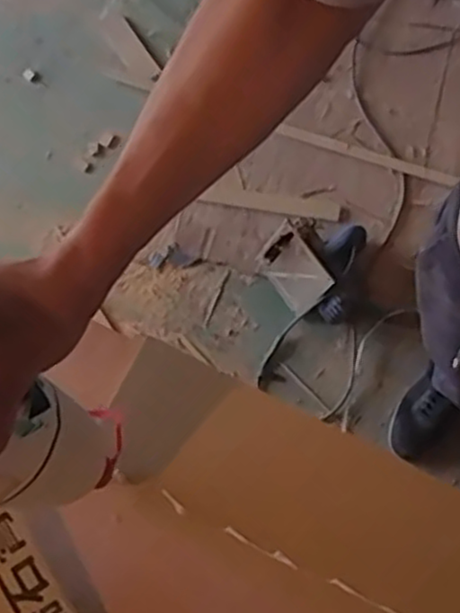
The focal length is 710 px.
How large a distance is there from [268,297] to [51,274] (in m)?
0.995

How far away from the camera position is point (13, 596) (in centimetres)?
61.0

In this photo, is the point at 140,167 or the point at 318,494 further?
the point at 318,494

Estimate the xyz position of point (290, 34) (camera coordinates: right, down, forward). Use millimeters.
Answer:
(39, -170, 454)

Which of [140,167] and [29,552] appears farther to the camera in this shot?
[29,552]

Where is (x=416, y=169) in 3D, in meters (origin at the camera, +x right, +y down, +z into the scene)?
(0.380, -0.277, 1.432)

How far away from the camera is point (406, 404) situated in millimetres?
1287

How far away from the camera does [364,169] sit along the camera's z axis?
145.2cm

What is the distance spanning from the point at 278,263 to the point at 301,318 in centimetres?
11.6

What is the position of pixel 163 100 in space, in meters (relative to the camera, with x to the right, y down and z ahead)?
(-0.040, -0.128, 0.457)

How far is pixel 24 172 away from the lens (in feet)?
5.163

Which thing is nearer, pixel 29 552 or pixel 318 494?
pixel 29 552

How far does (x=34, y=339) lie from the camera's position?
45.1 centimetres

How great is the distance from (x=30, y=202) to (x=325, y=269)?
2.190 feet

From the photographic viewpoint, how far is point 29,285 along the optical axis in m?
0.452

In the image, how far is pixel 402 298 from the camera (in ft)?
4.492

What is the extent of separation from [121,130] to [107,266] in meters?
1.181

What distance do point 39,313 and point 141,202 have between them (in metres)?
0.095

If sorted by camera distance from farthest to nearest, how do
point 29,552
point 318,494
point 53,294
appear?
point 318,494
point 29,552
point 53,294

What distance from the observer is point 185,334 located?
1.438m

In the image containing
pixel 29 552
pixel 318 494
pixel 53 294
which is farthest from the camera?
pixel 318 494

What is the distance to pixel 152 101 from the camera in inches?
18.30

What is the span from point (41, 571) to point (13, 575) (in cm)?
2.4
